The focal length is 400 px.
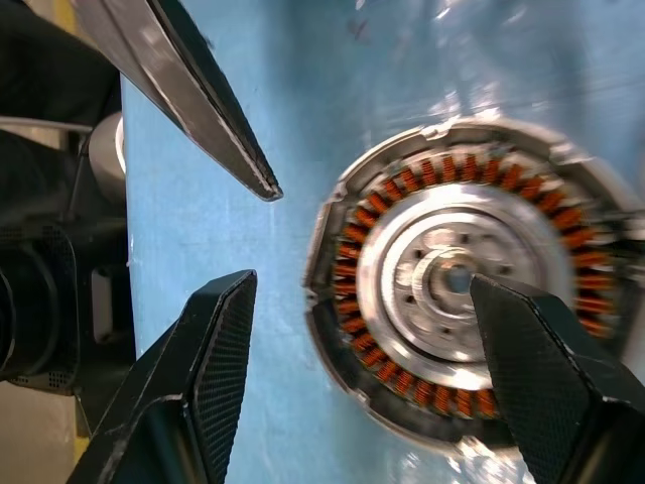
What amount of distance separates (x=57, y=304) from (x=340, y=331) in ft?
0.733

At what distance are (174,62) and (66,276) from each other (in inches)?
9.83

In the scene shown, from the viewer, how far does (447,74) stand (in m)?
0.142

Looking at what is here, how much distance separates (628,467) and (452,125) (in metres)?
0.093

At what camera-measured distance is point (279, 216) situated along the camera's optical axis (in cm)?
16.7

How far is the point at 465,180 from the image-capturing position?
0.404ft

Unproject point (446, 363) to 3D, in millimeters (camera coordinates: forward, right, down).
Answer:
(121, 40, 36)

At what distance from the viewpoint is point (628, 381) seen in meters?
0.060

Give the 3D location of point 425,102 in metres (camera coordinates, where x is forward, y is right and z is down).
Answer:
(0.145, 0.041, -0.052)

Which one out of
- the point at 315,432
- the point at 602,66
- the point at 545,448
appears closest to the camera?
the point at 545,448

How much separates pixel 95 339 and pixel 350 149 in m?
0.226

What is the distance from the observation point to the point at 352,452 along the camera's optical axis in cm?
15.5

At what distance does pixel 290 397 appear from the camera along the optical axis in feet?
0.543

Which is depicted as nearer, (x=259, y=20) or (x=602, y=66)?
(x=602, y=66)

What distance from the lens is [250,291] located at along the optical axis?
0.096 m

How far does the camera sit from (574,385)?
6.3 cm

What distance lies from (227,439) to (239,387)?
1.2 centimetres

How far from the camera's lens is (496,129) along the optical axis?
116 millimetres

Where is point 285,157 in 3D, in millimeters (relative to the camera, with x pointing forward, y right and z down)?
(166, -12, -36)

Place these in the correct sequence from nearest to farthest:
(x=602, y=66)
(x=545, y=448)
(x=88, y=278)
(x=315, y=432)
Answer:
(x=545, y=448) → (x=602, y=66) → (x=315, y=432) → (x=88, y=278)

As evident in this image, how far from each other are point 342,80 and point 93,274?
216mm

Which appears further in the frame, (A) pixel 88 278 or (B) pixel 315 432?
(A) pixel 88 278
